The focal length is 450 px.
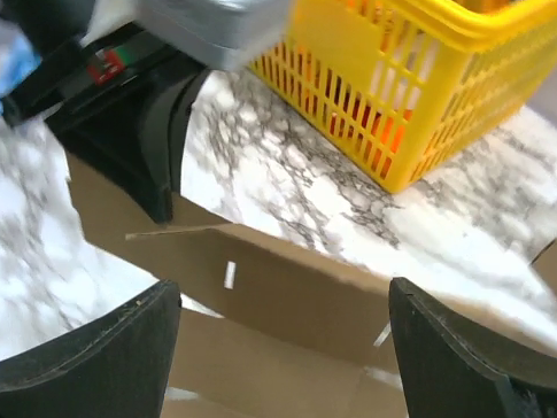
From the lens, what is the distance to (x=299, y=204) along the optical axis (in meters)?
0.50

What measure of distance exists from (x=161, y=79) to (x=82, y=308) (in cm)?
30.7

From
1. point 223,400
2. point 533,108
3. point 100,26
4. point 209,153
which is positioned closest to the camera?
point 100,26

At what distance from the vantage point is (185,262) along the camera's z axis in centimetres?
28.6

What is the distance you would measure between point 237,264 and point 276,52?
1.175 feet

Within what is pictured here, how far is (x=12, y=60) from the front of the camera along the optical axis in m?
0.59

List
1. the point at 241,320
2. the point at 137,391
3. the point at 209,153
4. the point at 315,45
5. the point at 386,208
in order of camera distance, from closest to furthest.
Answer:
1. the point at 137,391
2. the point at 241,320
3. the point at 315,45
4. the point at 386,208
5. the point at 209,153

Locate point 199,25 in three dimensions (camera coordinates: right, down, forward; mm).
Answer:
(-25, -58, 146)

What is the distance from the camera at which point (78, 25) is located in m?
0.19

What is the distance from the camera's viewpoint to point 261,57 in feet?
1.92

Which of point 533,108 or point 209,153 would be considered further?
point 533,108

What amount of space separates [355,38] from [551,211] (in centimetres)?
31.4

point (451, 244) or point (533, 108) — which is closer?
point (451, 244)

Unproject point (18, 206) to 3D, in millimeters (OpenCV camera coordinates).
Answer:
(-275, -3, 488)

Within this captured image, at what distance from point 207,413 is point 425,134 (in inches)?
12.19

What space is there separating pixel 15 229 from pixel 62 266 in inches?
2.86

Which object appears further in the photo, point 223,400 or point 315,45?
point 315,45

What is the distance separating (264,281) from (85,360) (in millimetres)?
182

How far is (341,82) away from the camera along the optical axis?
481 millimetres

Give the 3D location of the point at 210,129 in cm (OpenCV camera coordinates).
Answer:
(-8.3, -9.9, 57.0)

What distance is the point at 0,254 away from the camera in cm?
45.3

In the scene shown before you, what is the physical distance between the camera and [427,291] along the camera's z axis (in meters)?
0.45

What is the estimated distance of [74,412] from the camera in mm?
80
